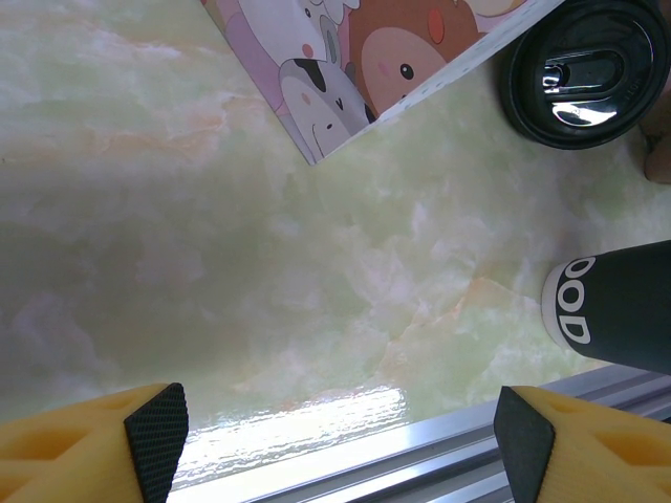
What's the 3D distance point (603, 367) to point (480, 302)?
123 mm
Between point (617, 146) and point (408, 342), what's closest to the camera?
point (408, 342)
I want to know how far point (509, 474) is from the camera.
92 mm
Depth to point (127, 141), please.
175 mm
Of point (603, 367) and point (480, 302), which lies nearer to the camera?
point (480, 302)
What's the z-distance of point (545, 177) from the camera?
285 mm
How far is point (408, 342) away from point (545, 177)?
159 mm
